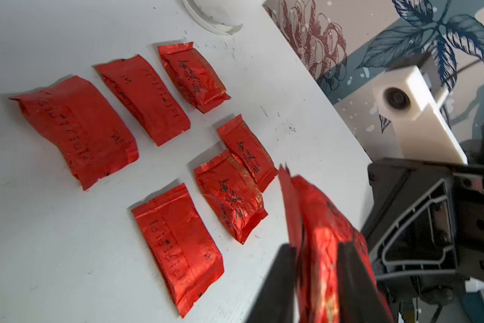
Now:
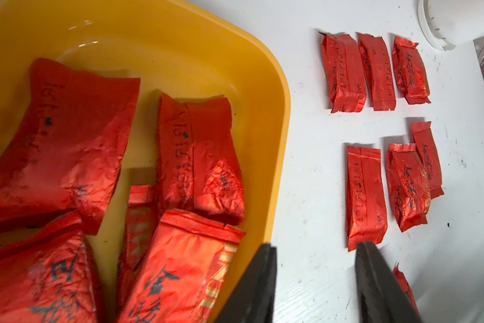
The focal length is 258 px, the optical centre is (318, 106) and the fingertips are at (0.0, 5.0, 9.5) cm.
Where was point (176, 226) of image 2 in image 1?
out of view
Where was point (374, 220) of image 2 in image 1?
[201, 262]
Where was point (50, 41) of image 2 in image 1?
out of view
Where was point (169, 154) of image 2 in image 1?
out of view
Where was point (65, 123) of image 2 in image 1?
out of view
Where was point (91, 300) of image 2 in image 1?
out of view
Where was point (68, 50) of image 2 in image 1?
out of view
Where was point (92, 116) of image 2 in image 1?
out of view
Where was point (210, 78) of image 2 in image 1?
out of view
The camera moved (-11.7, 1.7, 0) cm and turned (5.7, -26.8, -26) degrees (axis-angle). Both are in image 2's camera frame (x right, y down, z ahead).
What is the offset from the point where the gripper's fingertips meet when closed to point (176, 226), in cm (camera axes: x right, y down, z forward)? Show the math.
Same point in image 1: out of view, so can't triangulate
Estimated depth ≈ 16.0 cm
Right of the camera ≈ -8.9 cm
Down from the camera ≈ 7.0 cm
From the fingertips = (right, down, depth) − fingertips = (-8.9, 7.0, 16.0) − (0.0, 5.0, 9.5) = (-8.9, 2.0, 6.5) cm
Would the fingertips close on that exact spot? no
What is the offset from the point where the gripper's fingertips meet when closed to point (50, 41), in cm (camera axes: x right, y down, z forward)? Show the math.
Same point in image 1: out of view, so can't triangulate
Estimated depth ≈ 16.1 cm
Right of the camera ≈ -16.9 cm
Down from the camera ≈ -3.8 cm
From the fingertips = (right, down, depth) − fingertips = (-16.9, -3.8, 16.1) − (0.0, 5.0, 9.5) = (-16.9, -8.8, 6.6) cm
Would the fingertips close on that exact spot? no
